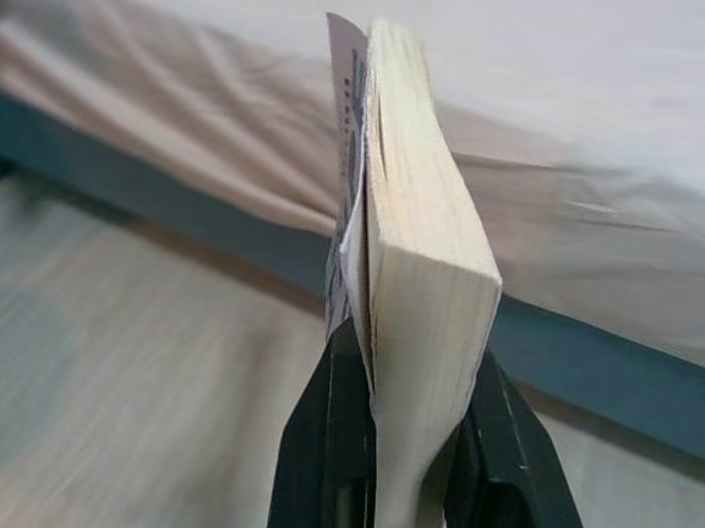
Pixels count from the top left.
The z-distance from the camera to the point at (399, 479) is 7.6 cm.
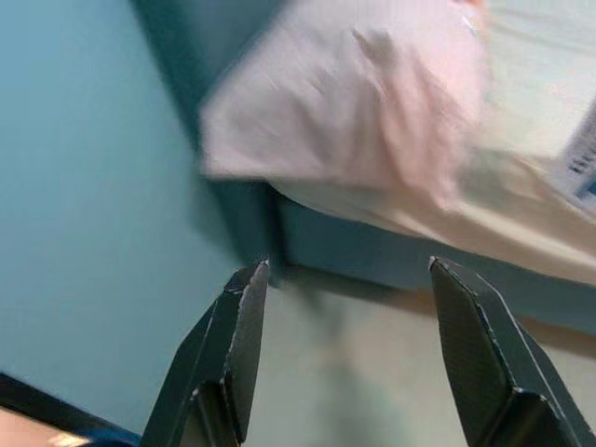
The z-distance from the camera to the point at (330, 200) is 58.4 cm.
